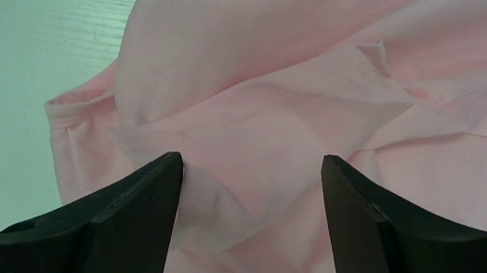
Query: To center the gripper on the pink cloth at pixel <290, 41>, go left or right?
Result: The pink cloth at pixel <290, 41> is positioned to the gripper's right.
Query: Along the approach vector, what's the offset from the TCP to the pink cloth at pixel <290, 41> in centimetres?
Result: The axial distance from the jaws to the pink cloth at pixel <290, 41> is 9 cm.
